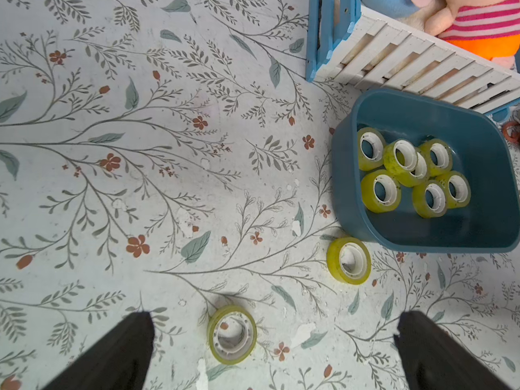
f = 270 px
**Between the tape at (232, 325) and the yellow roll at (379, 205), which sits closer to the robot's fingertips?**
tape

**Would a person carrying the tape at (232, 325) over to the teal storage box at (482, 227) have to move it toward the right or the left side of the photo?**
right

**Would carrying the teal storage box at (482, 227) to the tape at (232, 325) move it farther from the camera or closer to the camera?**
closer

